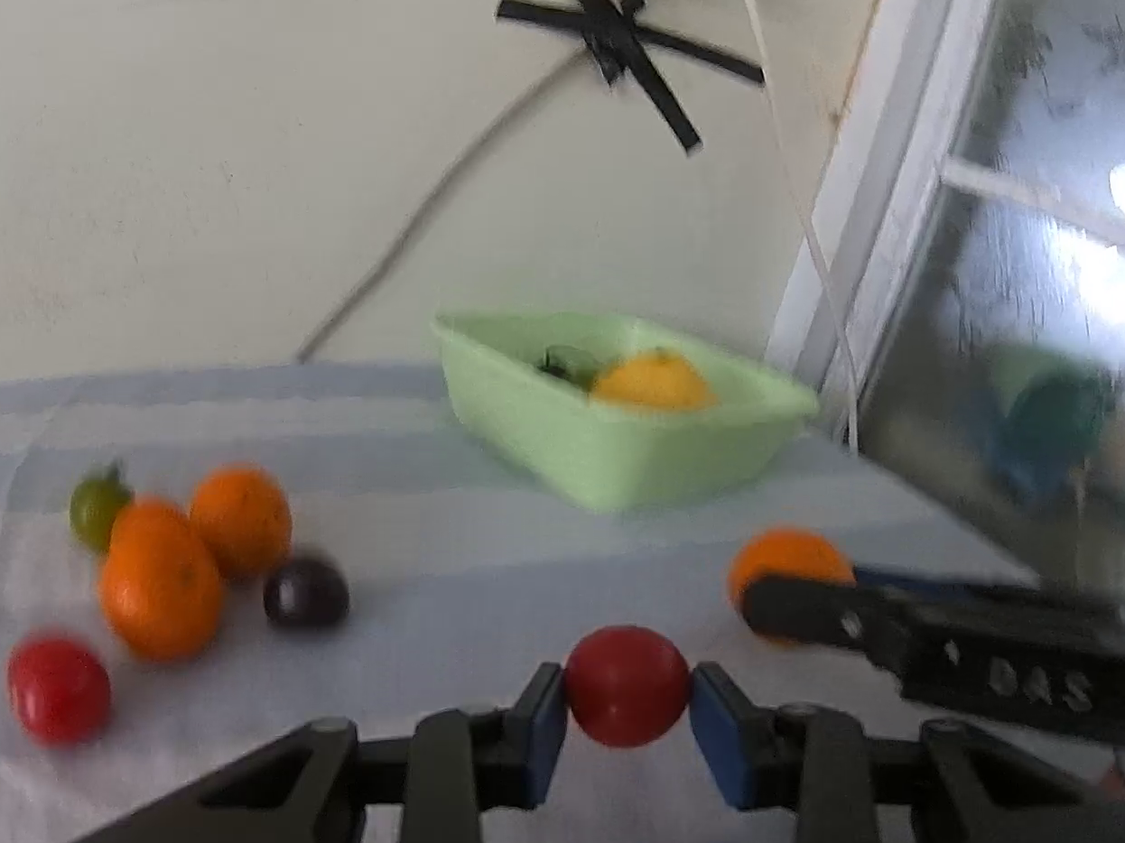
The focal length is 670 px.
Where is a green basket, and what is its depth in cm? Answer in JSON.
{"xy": [609, 458], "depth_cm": 27.6}
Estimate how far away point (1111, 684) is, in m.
0.10
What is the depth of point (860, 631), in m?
0.16
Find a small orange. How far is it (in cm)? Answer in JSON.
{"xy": [162, 593], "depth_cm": 14.3}
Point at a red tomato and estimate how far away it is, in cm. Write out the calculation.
Pixel: (624, 678)
Endpoints: (627, 626), (627, 747)
Size in the image = 747 - 626 = 121 px
Real size ≈ 2.6 cm
Depth = focal length × real size / size in the image = 670 × 2.6 / 121 = 14.4 cm
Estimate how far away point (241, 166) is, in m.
0.31
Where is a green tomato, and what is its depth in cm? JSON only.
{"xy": [103, 495], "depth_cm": 17.4}
